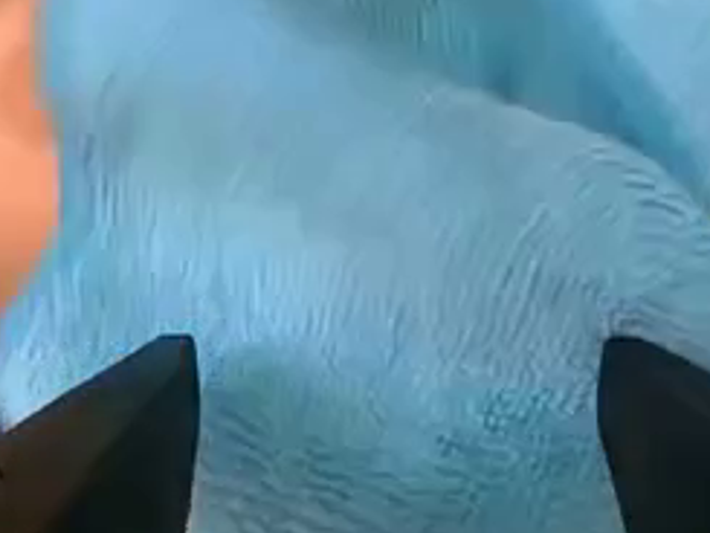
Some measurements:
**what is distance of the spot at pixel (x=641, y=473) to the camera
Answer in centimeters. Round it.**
The spot at pixel (x=641, y=473) sits about 10cm away.

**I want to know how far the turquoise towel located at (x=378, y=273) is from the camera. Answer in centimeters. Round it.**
Around 11cm.

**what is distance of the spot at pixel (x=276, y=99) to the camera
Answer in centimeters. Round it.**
Somewhere near 11cm.

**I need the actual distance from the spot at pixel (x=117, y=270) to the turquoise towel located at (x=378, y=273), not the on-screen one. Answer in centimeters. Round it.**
Around 4cm.

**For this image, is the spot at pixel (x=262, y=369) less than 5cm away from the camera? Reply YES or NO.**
NO

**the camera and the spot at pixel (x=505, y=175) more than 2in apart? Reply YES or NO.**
YES

